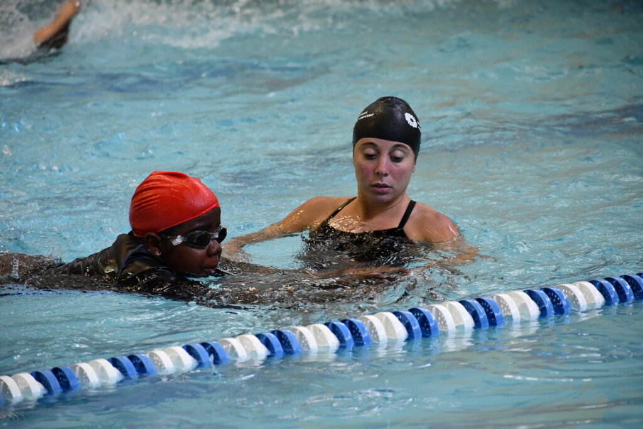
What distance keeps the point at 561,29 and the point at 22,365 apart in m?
18.5

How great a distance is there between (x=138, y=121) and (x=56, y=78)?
14.2 feet

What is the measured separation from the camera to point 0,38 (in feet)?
82.4

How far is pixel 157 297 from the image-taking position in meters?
7.33

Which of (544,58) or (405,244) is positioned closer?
(405,244)

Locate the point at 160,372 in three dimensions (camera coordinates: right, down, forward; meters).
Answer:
(-0.74, 0.73, 6.45)

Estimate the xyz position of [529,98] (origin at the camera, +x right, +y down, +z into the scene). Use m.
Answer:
(2.68, -1.49, 18.17)

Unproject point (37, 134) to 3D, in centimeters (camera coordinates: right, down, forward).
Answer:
(-324, -91, 1605)

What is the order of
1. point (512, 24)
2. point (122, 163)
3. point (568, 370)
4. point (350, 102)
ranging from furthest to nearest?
point (512, 24)
point (350, 102)
point (122, 163)
point (568, 370)

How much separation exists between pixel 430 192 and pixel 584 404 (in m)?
7.56

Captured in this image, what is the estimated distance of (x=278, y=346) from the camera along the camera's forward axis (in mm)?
6777

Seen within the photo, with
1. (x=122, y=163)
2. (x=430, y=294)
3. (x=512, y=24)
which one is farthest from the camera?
(x=512, y=24)

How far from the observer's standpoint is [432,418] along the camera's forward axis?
214 inches

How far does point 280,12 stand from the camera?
28859 mm

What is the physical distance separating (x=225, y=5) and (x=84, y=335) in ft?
76.1

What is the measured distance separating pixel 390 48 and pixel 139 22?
249 inches

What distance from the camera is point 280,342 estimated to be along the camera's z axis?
6863 millimetres

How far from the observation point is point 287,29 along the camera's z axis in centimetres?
2656

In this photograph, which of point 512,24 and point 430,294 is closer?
point 430,294

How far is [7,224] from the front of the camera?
1160 cm

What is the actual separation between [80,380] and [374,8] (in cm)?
2309

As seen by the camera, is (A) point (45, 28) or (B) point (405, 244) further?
(A) point (45, 28)

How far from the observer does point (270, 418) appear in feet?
18.3
